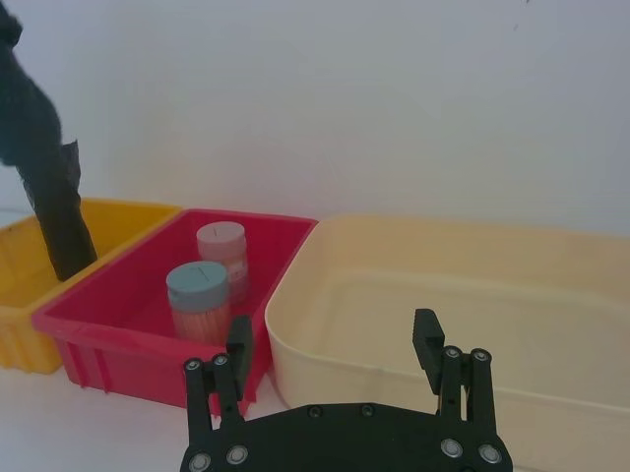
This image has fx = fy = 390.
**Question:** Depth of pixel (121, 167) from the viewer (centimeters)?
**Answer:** ~58.9 cm.

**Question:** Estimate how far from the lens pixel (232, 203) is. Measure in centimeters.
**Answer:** ~56.7 cm.

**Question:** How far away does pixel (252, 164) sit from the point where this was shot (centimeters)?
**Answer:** ~53.3 cm.

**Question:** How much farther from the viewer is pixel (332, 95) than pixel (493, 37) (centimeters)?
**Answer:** ~6.4 cm.

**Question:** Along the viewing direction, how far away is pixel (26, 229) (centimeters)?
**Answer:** ~47.1 cm.

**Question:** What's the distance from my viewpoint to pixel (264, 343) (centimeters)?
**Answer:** ~30.0 cm.

